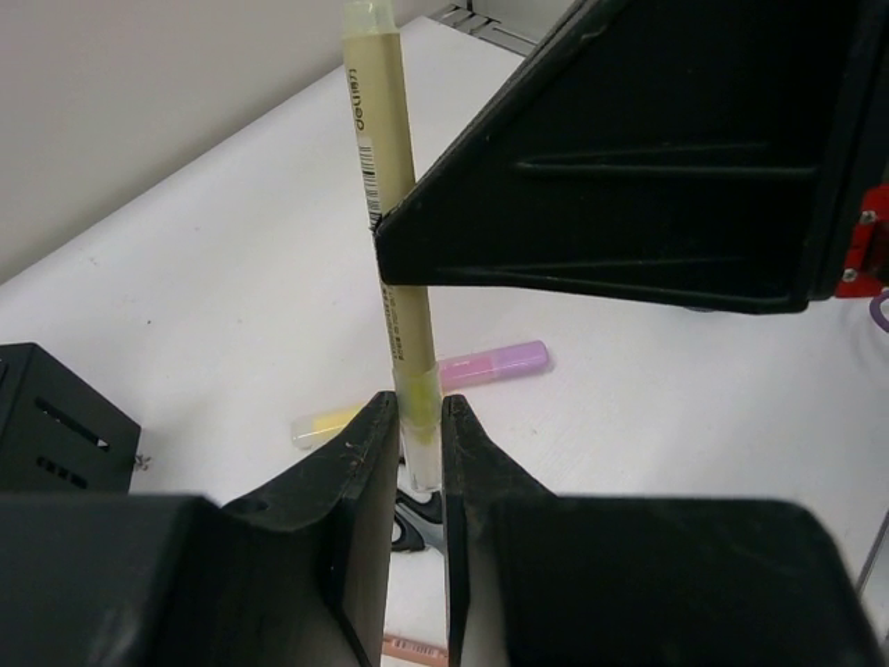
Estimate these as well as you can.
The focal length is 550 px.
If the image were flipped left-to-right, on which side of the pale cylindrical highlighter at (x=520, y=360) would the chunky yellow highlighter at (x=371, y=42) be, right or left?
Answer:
right
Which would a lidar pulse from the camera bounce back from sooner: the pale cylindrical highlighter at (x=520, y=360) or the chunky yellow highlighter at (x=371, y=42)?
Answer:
the chunky yellow highlighter
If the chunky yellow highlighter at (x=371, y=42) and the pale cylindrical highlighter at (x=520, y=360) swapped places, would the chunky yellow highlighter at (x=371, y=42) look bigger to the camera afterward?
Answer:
no
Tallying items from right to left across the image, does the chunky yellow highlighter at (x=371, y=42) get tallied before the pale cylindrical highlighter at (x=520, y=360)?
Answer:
no
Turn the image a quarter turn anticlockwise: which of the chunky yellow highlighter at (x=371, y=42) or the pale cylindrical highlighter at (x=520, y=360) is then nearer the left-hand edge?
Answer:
the chunky yellow highlighter
